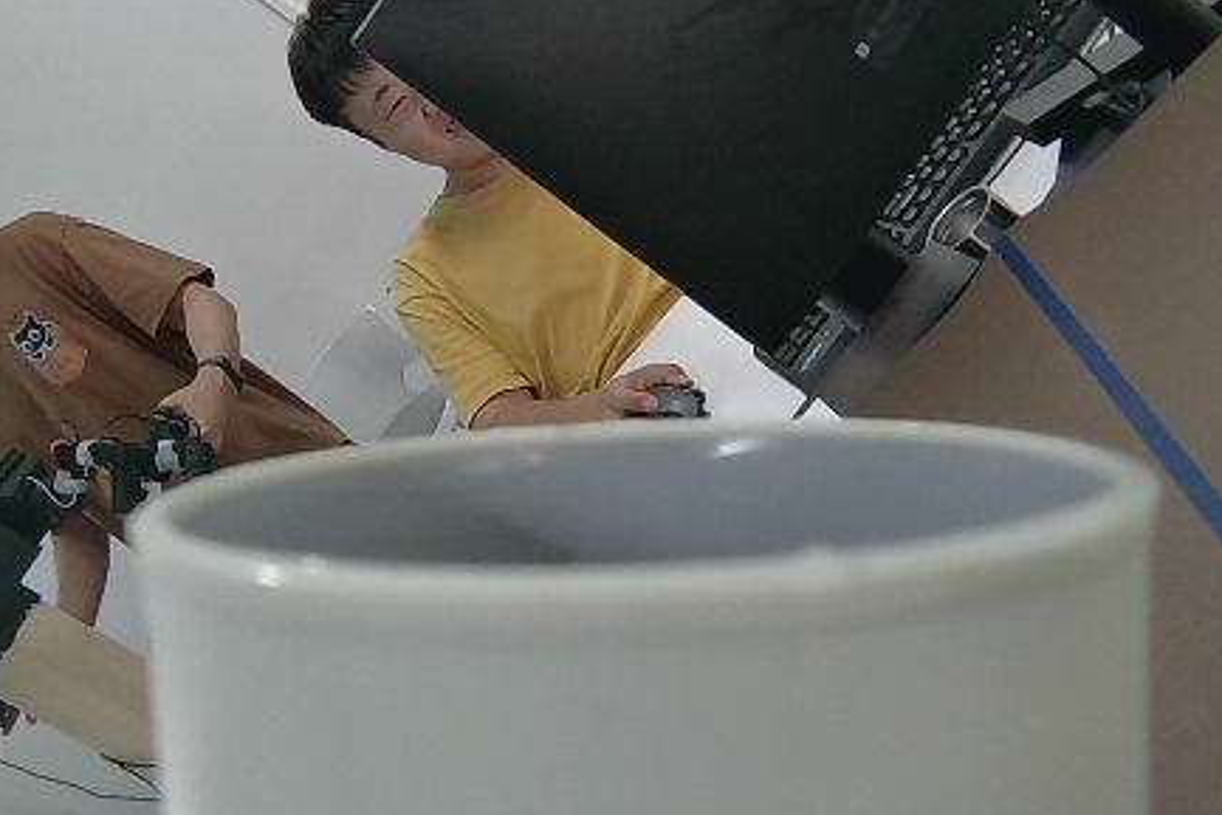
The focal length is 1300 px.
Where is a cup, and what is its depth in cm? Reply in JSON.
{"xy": [611, 745], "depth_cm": 10.0}
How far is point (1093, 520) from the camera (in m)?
0.133
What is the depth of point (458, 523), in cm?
19.6
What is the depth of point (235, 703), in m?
0.110
